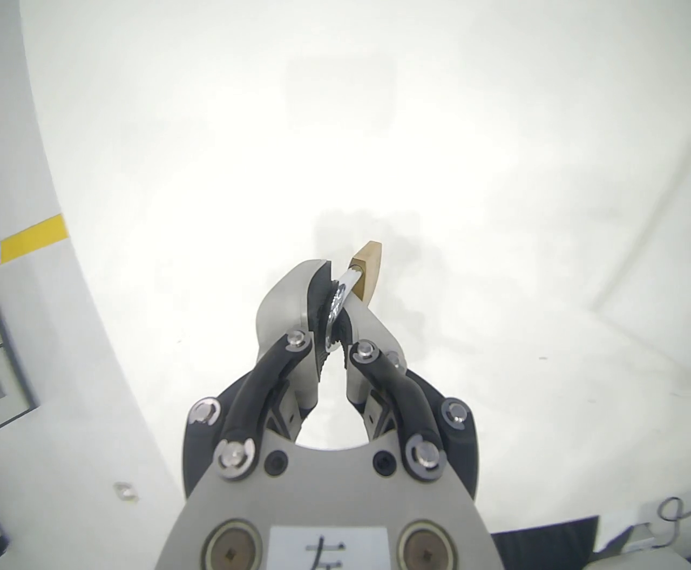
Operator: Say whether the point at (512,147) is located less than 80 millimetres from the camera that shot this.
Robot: no
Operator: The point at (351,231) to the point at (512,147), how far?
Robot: Estimated: 11.3 centimetres.
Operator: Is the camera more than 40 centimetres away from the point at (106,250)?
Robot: no
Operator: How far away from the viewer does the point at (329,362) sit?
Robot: About 20.4 centimetres from the camera.
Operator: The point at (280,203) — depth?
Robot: The depth is 18.0 centimetres.
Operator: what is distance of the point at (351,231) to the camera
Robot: Depth: 17.9 centimetres.
